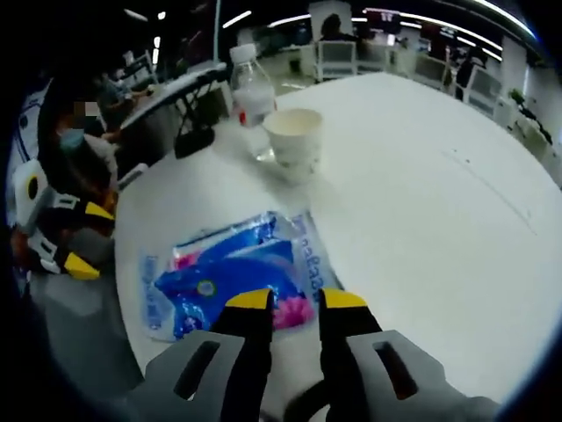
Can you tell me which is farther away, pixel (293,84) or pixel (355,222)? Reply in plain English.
That would be pixel (293,84).

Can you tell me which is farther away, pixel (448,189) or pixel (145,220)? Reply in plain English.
That would be pixel (145,220).

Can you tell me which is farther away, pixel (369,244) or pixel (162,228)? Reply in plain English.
That would be pixel (162,228).

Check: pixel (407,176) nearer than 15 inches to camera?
yes

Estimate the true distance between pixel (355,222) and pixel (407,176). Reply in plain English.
Just about 4.6 inches.

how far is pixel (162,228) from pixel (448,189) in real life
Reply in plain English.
I'd say 16.4 inches.

